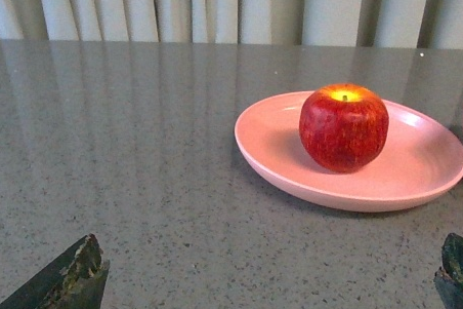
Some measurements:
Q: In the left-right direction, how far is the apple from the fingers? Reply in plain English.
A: Looks like 80 mm to the right.
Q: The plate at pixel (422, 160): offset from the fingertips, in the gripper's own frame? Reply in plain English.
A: Move 164 mm to the right, 116 mm down and 231 mm forward.
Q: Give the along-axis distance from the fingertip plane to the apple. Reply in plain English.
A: Around 203 mm to go.
